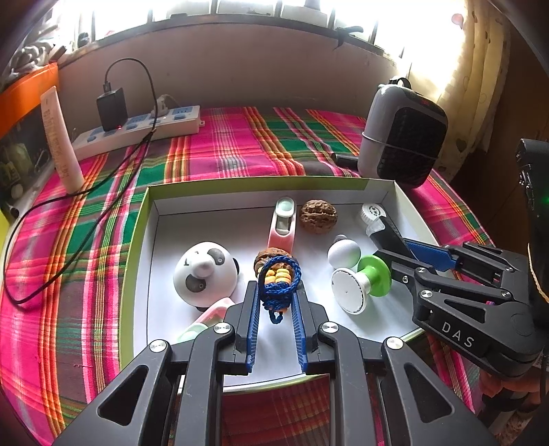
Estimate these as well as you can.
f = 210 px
[request] Give me the depth of pixel (x=448, y=180).
(a) 32.2 cm
(b) 63.1 cm
[reply] b
[request] Is it more than 7 cm from the camera to pixel (x=243, y=241)?
(a) Yes
(b) No
[reply] a
[request] farther from camera: the bare walnut at (x=317, y=216) than the power strip at (x=137, y=130)?
(a) Yes
(b) No
[reply] b
[request] Pixel (x=333, y=162) vs pixel (x=153, y=273), which is nearer the lens?
(a) pixel (x=333, y=162)
(b) pixel (x=153, y=273)
[reply] b
[request] Quick one: the panda ball at (x=204, y=273) nearer the lens than the pink clip at (x=283, y=226)?
(a) Yes
(b) No
[reply] a
[request] What is the distance between the camera and pixel (x=254, y=119)?
(a) 59.6 cm
(b) 33.8 cm
[reply] b
[request] What distance is pixel (x=385, y=251) from the camera at?
(a) 14.2 cm
(b) 6.8 cm
[reply] a
[request] Could you tell me how far apart the bare walnut at (x=317, y=216) and the power strip at (x=137, y=130) really are?
(a) 28.9 cm
(b) 55.1 cm
[reply] a
